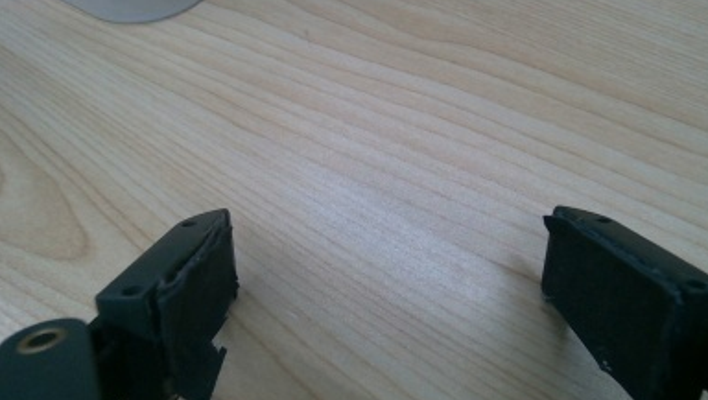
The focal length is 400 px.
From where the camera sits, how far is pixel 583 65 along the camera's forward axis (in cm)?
14.2

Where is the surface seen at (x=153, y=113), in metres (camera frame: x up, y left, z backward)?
(0.028, 0.064, -0.129)

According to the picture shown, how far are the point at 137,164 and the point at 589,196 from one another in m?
0.135

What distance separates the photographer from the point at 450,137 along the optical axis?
4.99 inches

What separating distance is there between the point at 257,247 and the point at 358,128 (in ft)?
0.161

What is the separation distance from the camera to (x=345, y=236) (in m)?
0.111

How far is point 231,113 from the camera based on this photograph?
0.131 m

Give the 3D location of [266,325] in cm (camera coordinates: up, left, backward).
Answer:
(-3.2, 2.2, -10.1)

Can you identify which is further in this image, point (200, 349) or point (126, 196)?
point (126, 196)

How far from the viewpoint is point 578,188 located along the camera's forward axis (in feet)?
0.388

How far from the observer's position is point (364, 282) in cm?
10.6

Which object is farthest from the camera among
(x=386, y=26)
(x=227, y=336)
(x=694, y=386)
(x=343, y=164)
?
(x=386, y=26)

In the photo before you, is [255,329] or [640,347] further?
[255,329]

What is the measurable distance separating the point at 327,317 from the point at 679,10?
7.09 inches

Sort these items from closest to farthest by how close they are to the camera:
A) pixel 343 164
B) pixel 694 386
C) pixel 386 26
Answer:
pixel 694 386
pixel 343 164
pixel 386 26

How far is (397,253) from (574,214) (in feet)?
0.147

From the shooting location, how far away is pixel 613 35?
0.150 meters

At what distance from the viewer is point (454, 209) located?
0.378ft

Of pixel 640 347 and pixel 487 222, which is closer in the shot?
pixel 640 347

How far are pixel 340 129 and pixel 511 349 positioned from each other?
79 mm

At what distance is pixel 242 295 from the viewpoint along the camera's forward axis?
105 mm

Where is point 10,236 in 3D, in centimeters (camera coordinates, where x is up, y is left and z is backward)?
(-1.0, 9.4, -11.0)

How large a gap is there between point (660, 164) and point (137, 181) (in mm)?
159
